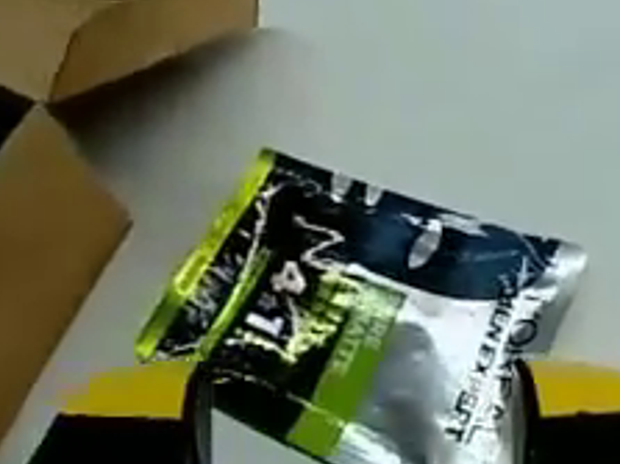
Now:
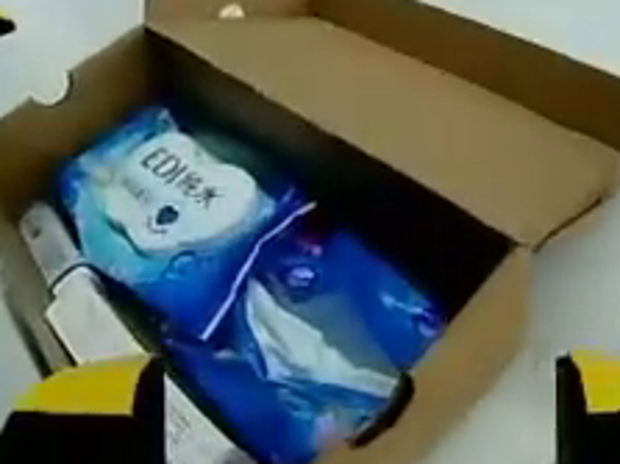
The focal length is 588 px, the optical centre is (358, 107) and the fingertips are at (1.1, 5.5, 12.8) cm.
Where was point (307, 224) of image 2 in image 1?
out of view
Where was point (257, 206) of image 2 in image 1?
out of view
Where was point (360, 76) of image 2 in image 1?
out of view
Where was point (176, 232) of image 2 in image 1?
out of view
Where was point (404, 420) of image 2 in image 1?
out of view
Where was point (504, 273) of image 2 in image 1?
[26, 130]
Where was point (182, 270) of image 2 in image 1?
out of view
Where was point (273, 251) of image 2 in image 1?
out of view
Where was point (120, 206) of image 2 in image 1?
out of view
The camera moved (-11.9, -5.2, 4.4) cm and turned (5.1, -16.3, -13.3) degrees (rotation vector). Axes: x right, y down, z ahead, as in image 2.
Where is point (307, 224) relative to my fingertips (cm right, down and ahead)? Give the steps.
Match in image 1: out of view, so can't triangulate
Depth by eye ≈ 27.9 cm
Right of the camera = (x − centre x) × depth ÷ focal length = (307 − 358) × 27.9 ÷ 588 = -2.4 cm
Down from the camera = (y − centre y) × depth ÷ focal length = (224 − 107) × 27.9 ÷ 588 = 5.6 cm
Offset = (right, down, depth) − fingertips = (-2.4, 5.6, 27.9) − (1.1, 5.5, 12.8) = (-3.5, 0.1, 15.1) cm
Would closing now pinch that exact spot? no
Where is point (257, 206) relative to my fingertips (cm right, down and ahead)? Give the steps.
Match in image 1: out of view, so can't triangulate
Depth by eye ≈ 29.9 cm
Right of the camera ≈ -5.2 cm
Down from the camera ≈ 5.2 cm
Offset = (right, down, depth) − fingertips = (-5.2, 5.2, 29.9) − (1.1, 5.5, 12.8) = (-6.3, -0.3, 17.1) cm
Would closing now pinch that exact spot? no
